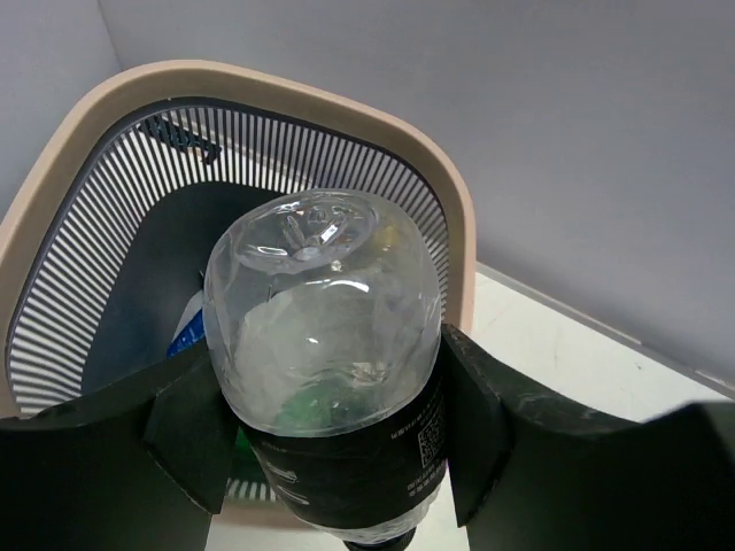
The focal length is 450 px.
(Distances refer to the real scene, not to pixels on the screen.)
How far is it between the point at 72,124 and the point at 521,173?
0.427m

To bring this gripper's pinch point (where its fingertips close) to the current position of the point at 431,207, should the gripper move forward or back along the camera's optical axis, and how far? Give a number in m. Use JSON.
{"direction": "forward", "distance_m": 0.171}

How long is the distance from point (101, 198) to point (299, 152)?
0.451 ft

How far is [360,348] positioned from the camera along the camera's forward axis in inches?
4.28

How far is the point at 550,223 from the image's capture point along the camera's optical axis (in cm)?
54.8

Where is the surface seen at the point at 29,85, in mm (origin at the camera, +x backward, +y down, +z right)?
(-487, -213, -360)

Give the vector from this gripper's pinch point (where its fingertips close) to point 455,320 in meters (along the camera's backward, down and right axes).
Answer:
(-0.120, 0.008, 0.063)

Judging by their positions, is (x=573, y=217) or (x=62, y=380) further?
(x=573, y=217)

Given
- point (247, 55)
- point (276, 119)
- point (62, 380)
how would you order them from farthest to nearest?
1. point (247, 55)
2. point (276, 119)
3. point (62, 380)

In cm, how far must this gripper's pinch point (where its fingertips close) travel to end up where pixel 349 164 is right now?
21.6

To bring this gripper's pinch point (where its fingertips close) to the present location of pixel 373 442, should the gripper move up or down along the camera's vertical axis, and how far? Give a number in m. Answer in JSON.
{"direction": "down", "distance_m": 0.022}

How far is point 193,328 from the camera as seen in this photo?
16.92 inches

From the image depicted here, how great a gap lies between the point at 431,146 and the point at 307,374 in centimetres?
23.3

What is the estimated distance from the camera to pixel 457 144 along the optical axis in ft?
1.647

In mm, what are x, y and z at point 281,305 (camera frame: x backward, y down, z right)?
(-108, 6, -18)

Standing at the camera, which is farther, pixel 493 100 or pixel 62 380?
pixel 493 100

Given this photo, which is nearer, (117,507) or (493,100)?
(117,507)

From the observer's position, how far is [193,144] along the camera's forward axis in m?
0.327

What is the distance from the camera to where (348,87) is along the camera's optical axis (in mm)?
495

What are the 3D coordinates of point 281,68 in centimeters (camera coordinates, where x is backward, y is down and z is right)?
(-50.9, -24.0, -8.7)

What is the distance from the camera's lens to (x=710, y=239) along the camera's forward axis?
1.553ft

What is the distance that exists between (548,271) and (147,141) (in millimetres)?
524

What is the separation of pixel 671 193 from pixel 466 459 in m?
0.465

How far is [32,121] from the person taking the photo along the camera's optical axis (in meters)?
0.511

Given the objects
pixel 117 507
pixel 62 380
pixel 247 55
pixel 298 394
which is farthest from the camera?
pixel 247 55

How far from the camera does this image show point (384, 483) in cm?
11.5

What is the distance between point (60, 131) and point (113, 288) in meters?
0.122
